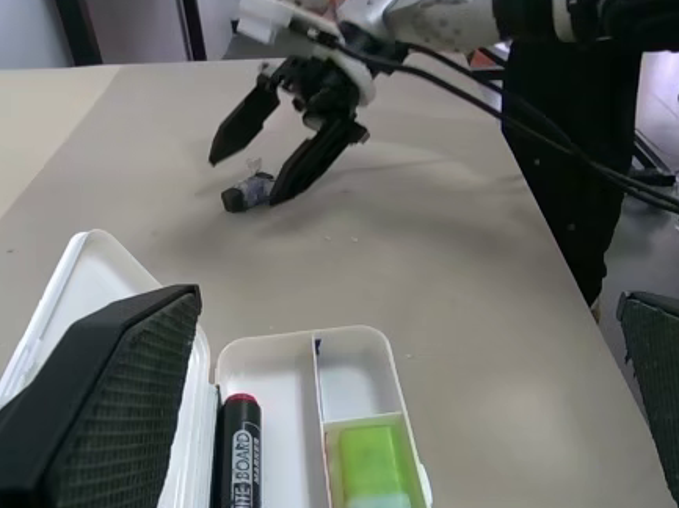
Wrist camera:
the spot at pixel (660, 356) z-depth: 8.8 cm
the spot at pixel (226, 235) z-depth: 42.2 cm
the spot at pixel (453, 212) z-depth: 43.1 cm
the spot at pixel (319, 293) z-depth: 36.6 cm
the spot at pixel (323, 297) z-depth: 36.3 cm
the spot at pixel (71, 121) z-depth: 60.3 cm
